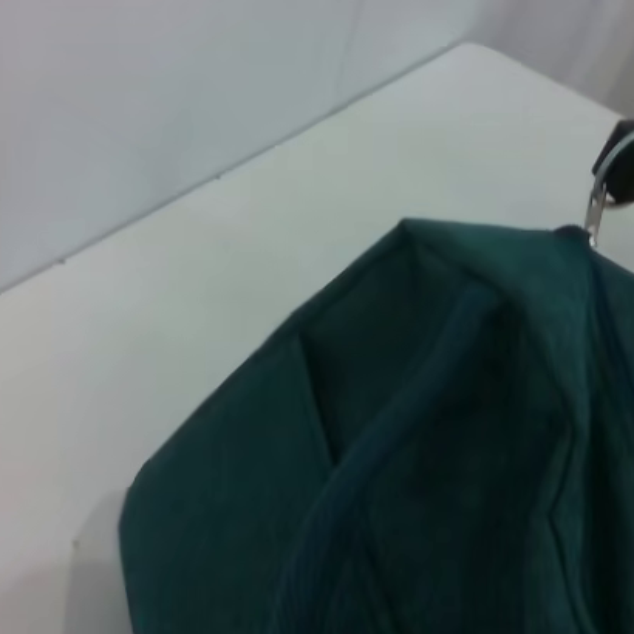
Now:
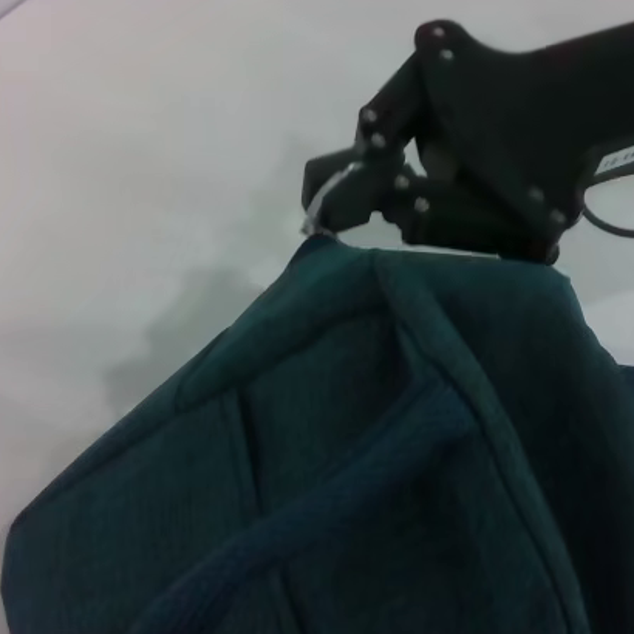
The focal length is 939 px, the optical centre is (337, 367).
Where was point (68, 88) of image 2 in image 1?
[243, 250]
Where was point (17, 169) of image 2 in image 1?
[196, 305]
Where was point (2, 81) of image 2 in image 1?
[190, 238]
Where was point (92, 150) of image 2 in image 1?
[258, 298]
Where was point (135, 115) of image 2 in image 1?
[295, 276]
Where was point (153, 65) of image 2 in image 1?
[314, 240]
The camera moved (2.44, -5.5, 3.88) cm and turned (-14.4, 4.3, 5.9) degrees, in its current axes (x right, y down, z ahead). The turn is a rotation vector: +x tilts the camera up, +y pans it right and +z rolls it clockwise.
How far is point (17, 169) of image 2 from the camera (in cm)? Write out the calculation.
Match in image 1: (196, 305)
Lens distortion: small
Corrected for the turn = (196, 305) rotated by (14.4, -4.3, -5.9) degrees = (95, 76)
Shift in y = 76 - 169 = -93 px
Pixels from centre = 76 - 367 = -291 px
Depth = (focal length * move down - pixels from centre * move ahead) / shift = (939 * (-5.5) - (-291) * 3.88) / (-93) = (-5164.5 - (-1129.08)) / (-93) = -4035.42 / (-93) = 43.4 cm
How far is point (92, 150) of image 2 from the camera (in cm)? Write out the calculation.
Match in image 1: (258, 298)
Lens distortion: small
Corrected for the turn = (258, 298) rotated by (14.4, -4.3, -5.9) degrees = (160, 62)
Shift in y = 62 - 150 = -88 px
Pixels from centre = 62 - 367 = -305 px
Depth = (focal length * move down - pixels from centre * move ahead) / shift = (939 * (-5.5) - (-305) * 3.88) / (-88) = (-5164.5 - (-1183.4)) / (-88) = -3981.1 / (-88) = 45.2 cm
